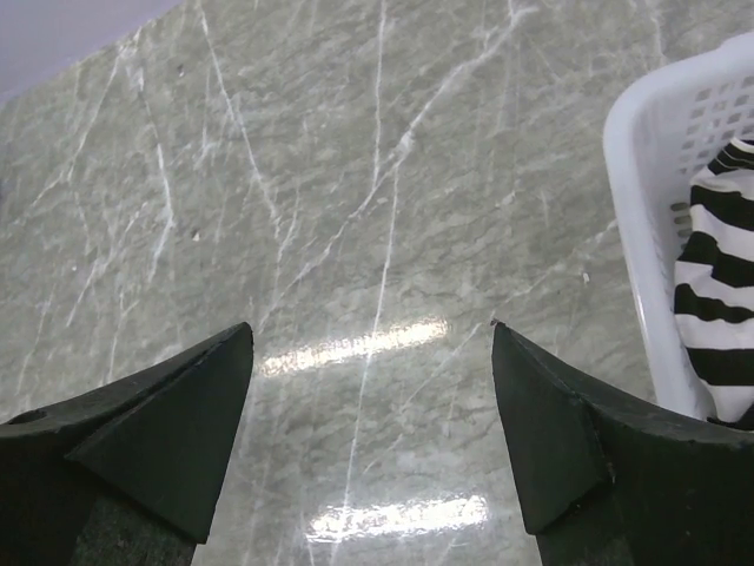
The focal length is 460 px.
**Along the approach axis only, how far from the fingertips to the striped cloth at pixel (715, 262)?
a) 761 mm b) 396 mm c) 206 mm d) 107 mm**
d

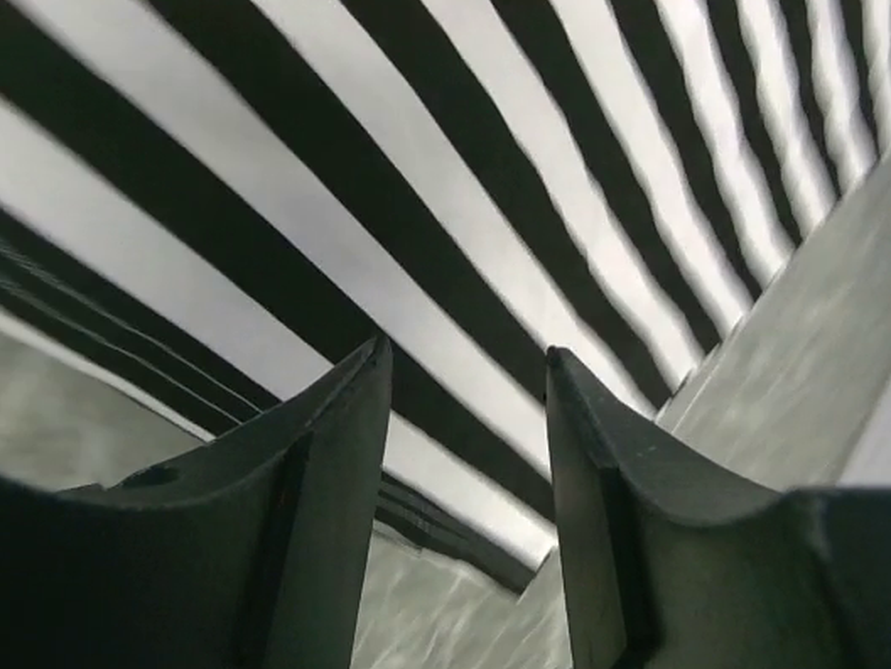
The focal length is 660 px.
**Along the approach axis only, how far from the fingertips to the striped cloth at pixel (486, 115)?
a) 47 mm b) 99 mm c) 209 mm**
b

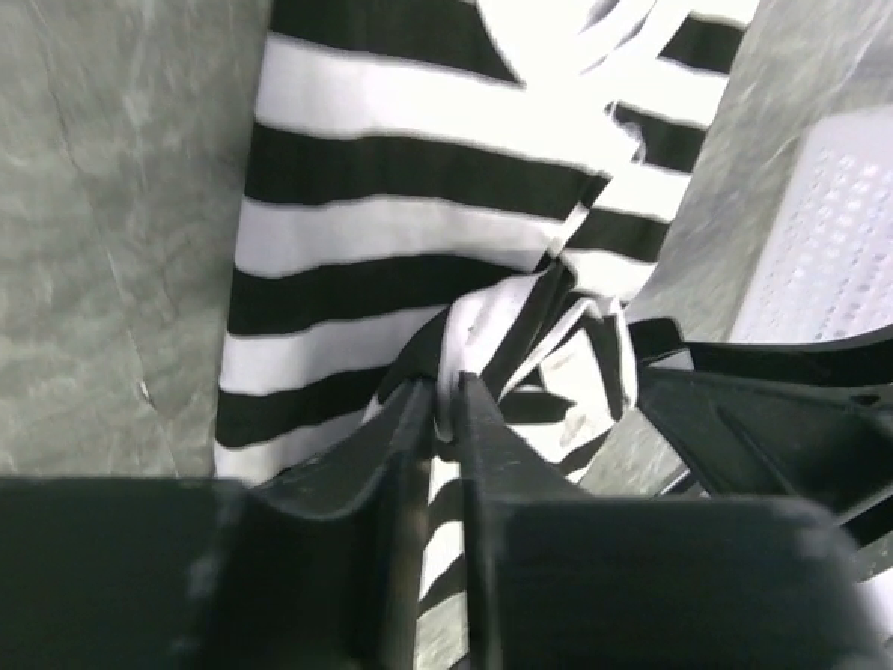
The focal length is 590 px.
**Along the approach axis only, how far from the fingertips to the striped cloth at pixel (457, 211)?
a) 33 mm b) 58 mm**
b

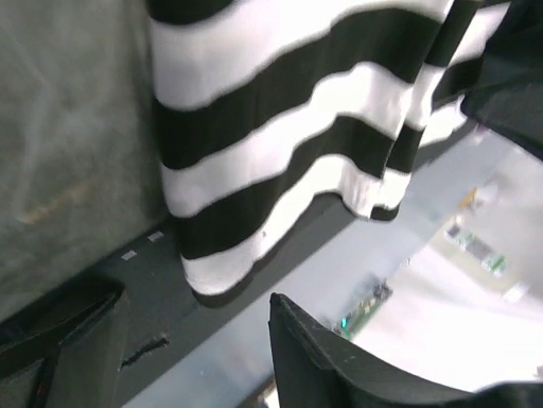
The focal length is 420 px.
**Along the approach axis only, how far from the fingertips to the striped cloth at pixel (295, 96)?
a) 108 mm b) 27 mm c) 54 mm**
b

